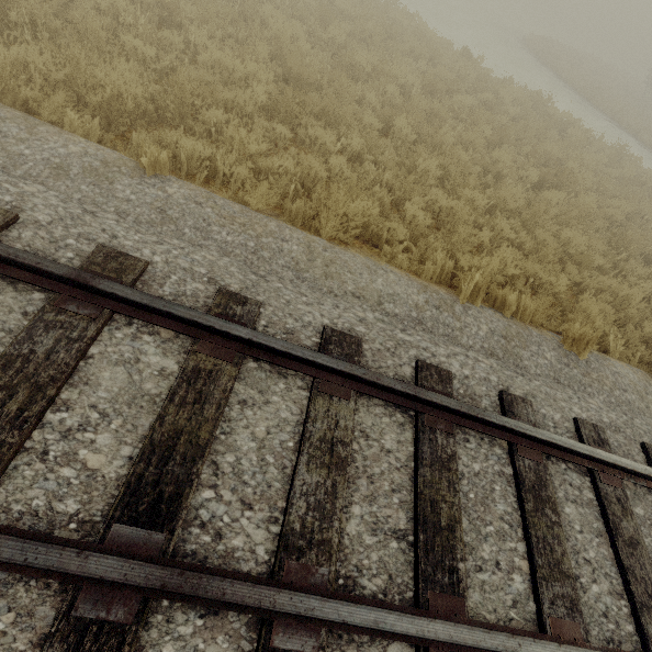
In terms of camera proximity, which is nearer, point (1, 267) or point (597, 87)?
point (1, 267)

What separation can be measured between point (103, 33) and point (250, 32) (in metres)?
3.62

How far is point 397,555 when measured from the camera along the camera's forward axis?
242 cm

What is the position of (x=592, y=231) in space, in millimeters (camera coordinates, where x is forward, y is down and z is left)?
(8428, -2315, -6497)

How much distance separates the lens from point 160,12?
6.53 metres

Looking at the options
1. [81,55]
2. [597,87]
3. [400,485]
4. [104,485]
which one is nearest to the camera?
[104,485]

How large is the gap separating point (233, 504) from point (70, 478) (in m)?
0.93

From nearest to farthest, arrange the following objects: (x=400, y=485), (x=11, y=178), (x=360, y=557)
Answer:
(x=360, y=557)
(x=400, y=485)
(x=11, y=178)

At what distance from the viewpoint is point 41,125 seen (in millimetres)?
3719

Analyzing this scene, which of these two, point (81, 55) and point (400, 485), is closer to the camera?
point (400, 485)

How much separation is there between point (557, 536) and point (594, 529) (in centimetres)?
56

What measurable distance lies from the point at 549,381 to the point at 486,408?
1385 millimetres

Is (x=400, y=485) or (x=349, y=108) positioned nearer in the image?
(x=400, y=485)

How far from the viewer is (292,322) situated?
3214mm

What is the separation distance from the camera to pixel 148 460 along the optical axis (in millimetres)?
2173

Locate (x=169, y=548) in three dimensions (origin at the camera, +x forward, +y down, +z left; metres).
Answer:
(1.98, 1.24, 0.87)

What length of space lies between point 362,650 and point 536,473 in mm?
2100

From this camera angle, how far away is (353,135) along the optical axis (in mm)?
6421

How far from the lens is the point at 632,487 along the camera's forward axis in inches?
141

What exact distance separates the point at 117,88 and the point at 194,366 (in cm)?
411

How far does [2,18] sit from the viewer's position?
4.88 m

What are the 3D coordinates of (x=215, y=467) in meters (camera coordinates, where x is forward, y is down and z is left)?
(2.33, 0.93, 0.72)
